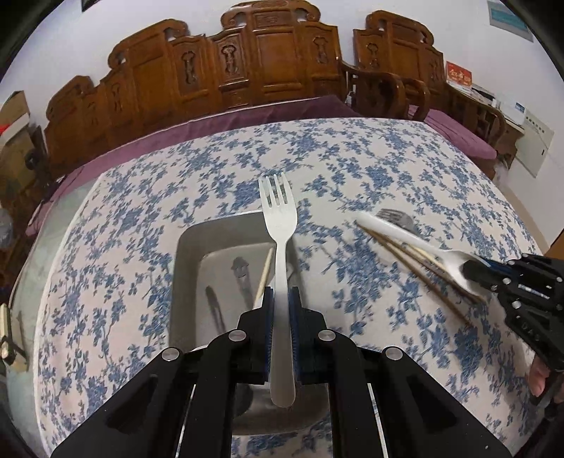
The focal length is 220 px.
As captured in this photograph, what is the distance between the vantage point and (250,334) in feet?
0.27

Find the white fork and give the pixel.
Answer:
(280, 247)

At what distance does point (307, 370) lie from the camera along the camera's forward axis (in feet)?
0.21

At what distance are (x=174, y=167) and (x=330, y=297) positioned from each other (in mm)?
418

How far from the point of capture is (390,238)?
26.2 centimetres

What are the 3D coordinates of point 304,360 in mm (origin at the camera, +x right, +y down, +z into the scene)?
(8, 44, 69)

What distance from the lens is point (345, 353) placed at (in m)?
0.07

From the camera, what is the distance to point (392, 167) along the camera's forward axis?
0.36 meters

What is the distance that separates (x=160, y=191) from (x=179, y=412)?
415 millimetres

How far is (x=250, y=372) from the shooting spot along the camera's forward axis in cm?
6.4

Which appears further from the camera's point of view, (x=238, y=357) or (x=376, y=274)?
(x=376, y=274)

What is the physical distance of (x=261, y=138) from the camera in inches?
18.08

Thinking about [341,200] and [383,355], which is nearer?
[383,355]

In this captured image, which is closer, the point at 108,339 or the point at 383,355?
the point at 383,355

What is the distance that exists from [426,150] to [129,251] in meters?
0.65

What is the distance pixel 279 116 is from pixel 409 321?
895 mm

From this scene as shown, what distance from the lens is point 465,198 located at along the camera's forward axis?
0.994 feet

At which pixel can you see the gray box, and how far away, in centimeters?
(187,254), 22.9 centimeters

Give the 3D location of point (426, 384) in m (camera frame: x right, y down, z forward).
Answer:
(0.046, 0.046, 0.046)
